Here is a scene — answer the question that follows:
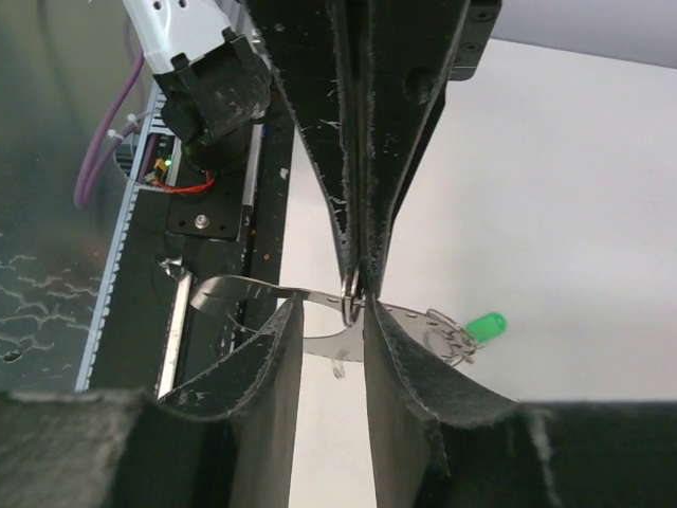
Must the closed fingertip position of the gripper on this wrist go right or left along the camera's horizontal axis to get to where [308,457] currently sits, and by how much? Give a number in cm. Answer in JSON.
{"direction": "left", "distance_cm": 2.4}

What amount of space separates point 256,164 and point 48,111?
0.752ft

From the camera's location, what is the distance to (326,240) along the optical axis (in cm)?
47.9

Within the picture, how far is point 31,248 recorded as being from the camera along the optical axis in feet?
1.395

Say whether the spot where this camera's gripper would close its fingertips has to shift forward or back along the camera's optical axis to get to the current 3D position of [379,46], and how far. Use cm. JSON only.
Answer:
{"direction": "back", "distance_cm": 5.0}

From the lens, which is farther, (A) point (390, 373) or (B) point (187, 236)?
(B) point (187, 236)

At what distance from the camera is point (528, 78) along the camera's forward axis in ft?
2.019

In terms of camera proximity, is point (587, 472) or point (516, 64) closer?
point (587, 472)

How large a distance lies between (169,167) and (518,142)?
0.416m

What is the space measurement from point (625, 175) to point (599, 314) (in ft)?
0.662

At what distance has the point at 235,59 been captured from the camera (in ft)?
1.213

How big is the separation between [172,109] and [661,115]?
2.095 ft

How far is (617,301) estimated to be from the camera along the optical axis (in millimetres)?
503

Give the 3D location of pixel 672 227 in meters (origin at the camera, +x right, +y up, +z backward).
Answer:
(0.408, 0.033, -0.553)

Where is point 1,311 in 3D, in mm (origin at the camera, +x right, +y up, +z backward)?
(-299, -51, -400)

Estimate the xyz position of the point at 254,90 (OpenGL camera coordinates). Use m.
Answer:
(-0.071, 0.139, -0.386)

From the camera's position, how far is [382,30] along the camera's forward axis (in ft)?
0.315

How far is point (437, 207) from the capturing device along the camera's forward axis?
1.687 ft

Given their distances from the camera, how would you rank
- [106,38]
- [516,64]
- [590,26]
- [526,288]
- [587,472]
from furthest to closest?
1. [590,26]
2. [516,64]
3. [106,38]
4. [526,288]
5. [587,472]

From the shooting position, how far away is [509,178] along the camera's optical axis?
545mm

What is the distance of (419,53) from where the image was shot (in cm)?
10.0

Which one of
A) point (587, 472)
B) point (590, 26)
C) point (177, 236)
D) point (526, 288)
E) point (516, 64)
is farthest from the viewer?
point (590, 26)

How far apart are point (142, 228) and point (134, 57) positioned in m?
0.223

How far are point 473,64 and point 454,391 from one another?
4.67 inches

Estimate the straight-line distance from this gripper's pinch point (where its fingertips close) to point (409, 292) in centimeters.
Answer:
33.0

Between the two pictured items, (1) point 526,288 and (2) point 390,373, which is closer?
(2) point 390,373

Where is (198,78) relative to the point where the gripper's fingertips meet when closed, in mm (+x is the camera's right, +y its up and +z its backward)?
(-108, 154, -206)
